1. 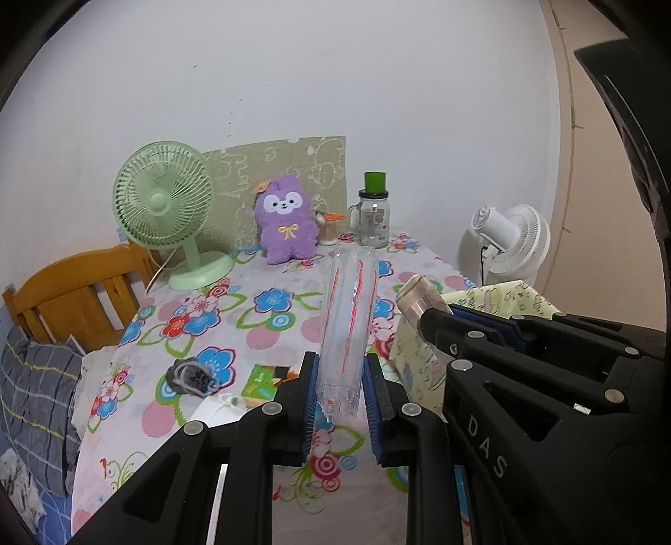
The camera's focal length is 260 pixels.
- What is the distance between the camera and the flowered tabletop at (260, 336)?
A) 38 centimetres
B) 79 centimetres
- A
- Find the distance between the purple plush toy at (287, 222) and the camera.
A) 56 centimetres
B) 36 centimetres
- A
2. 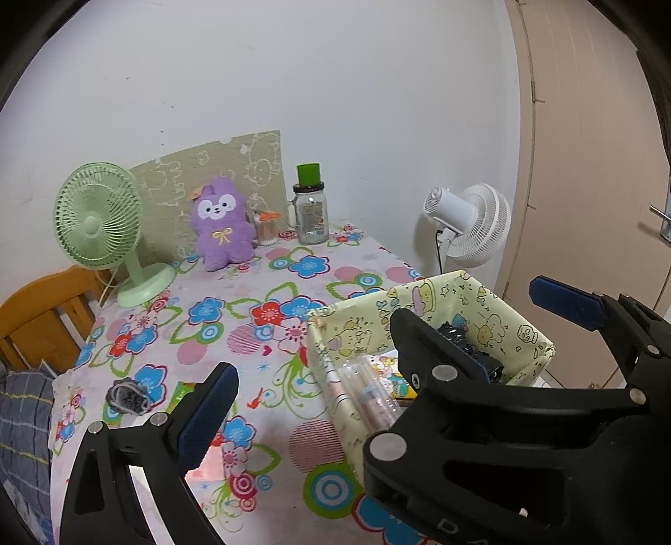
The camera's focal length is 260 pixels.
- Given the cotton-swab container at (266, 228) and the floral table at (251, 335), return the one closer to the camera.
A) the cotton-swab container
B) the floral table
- B
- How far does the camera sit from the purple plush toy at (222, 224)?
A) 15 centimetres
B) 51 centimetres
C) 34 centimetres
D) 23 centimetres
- B
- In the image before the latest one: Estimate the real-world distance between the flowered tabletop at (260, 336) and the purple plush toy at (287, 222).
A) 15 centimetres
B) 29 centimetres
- B
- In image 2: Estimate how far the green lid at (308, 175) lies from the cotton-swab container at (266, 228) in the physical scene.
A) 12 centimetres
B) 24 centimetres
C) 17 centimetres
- C
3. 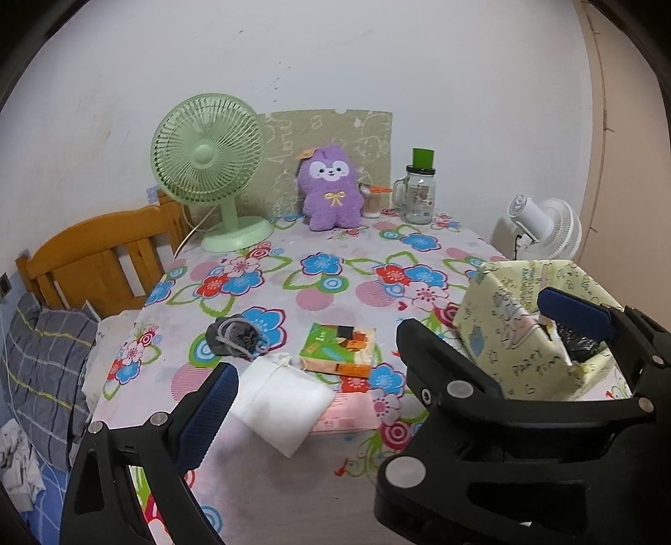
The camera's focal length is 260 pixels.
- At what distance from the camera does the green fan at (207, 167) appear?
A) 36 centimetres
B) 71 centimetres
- A
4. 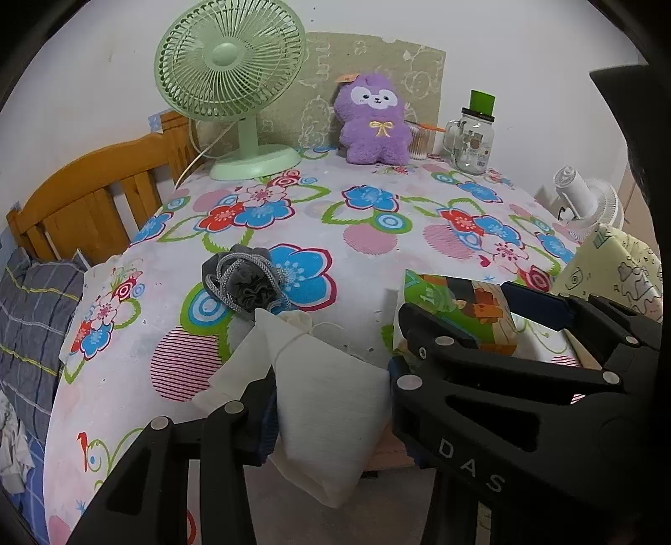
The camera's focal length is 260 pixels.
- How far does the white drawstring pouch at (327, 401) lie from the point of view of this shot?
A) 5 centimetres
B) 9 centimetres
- B
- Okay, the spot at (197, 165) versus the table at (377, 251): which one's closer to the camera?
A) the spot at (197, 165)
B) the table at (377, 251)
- B
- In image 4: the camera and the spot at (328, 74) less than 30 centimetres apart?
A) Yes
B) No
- B
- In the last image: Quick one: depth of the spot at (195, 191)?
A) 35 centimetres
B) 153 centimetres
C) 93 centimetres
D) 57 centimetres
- A
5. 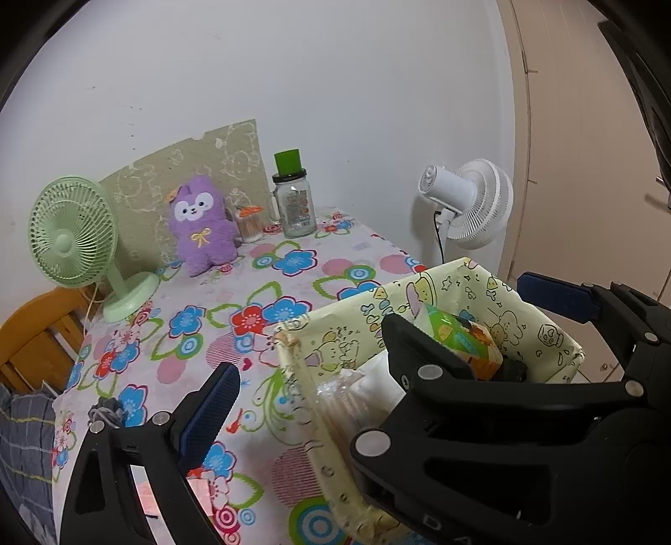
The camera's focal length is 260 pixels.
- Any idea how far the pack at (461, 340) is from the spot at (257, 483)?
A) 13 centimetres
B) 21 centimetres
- B
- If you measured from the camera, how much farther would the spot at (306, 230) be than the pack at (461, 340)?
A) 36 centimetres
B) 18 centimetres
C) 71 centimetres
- A
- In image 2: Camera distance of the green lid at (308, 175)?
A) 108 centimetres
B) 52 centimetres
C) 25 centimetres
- B
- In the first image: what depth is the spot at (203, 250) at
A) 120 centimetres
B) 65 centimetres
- B
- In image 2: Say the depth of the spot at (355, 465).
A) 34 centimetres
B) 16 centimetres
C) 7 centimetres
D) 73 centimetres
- B
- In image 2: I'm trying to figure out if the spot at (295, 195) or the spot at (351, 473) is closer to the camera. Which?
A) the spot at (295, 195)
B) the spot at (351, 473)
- B
